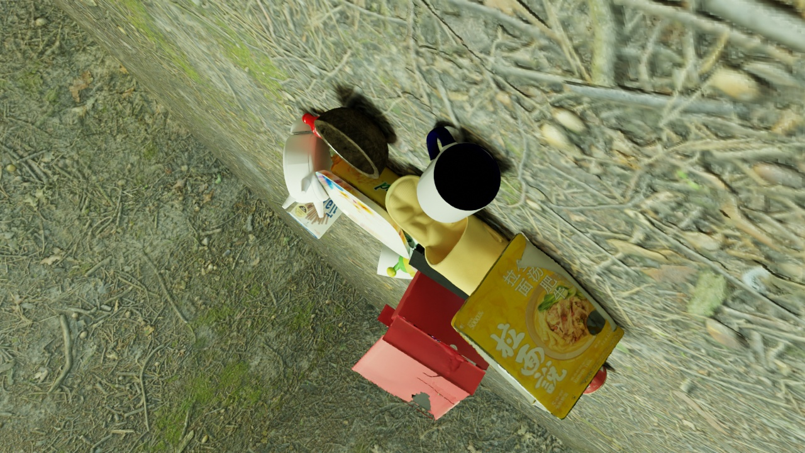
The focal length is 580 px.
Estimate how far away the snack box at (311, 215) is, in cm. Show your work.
Opposite edges: (288, 196), (326, 231)
Real size ≈ 10.3 cm
Size in the image = √((326 − 288)² + (231 − 196)²) = 52 px
Distance from the camera = focal length × real size ÷ size in the image = 580 × 10.3 ÷ 52 = 114.9 cm
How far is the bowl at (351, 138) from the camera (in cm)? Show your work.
Opposite edges: (320, 113), (382, 172)
Real size ≈ 12.3 cm
Size in the image = √((382 − 320)² + (172 − 113)²) = 86 px
Distance from the camera = focal length × real size ÷ size in the image = 580 × 12.3 ÷ 86 = 83.0 cm
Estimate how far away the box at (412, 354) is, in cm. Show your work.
Opposite edges: (378, 315), (483, 378)
Real size ≈ 23.8 cm
Size in the image = √((483 − 378)² + (378 − 315)²) = 122 px
Distance from the camera = focal length × real size ÷ size in the image = 580 × 23.8 ÷ 122 = 113.1 cm
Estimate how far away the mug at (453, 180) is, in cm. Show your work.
Opposite edges: (447, 126), (447, 223)
Real size ≈ 11.6 cm
Size in the image = 223 − 126 = 97 px
Distance from the camera = focal length × real size ÷ size in the image = 580 × 11.6 ÷ 97 = 69.4 cm
